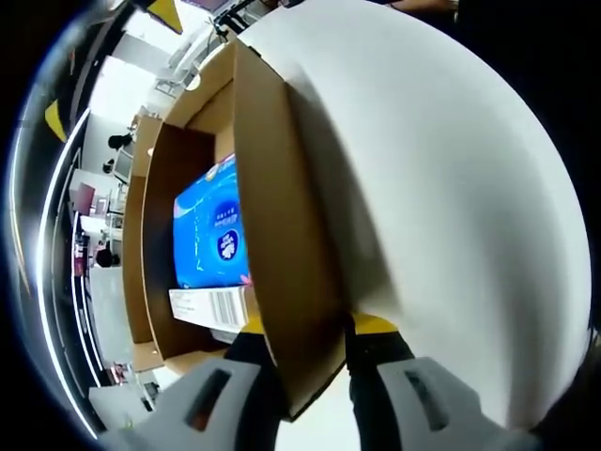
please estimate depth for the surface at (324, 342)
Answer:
Roughly 94 mm
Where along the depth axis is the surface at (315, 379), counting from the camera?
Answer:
Roughly 75 mm
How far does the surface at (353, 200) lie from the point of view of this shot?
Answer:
Roughly 143 mm
